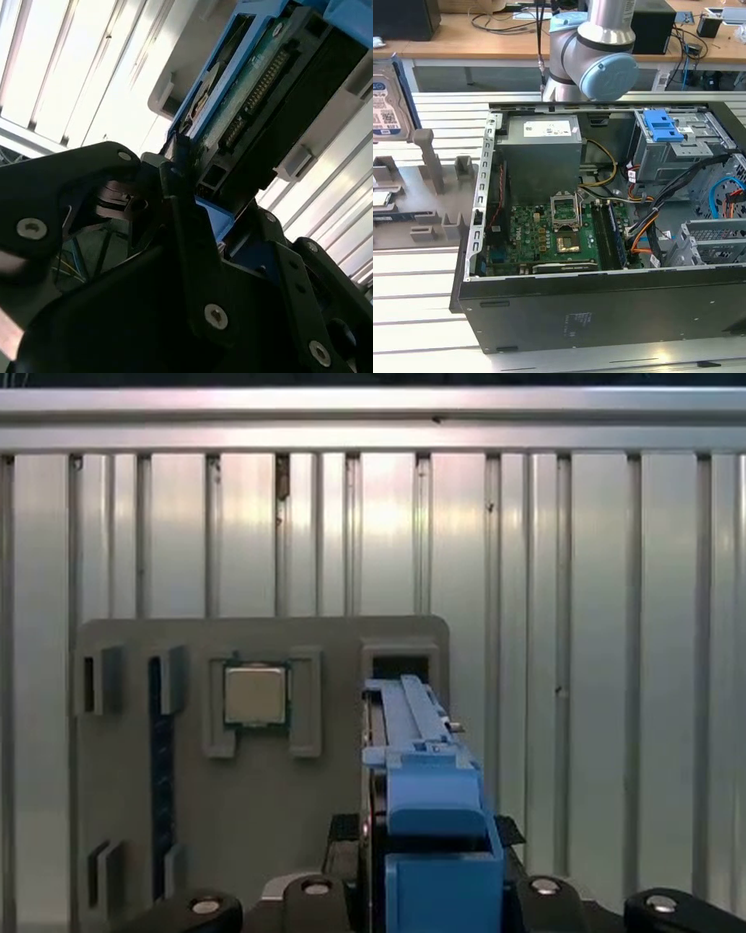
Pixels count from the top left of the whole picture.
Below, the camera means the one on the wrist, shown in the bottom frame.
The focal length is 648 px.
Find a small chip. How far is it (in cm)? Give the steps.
Location: (256, 694)
Edges: (256, 663), (256, 726)
Span in pixels = 726 − 663 = 63 px
Physical span ≈ 3.4 cm
Depth = focal length × physical span ÷ span in pixels = 648 × 3.4 ÷ 63 = 35.0 cm
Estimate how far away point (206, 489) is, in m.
0.37
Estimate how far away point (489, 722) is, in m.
0.37
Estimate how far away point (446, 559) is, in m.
0.37
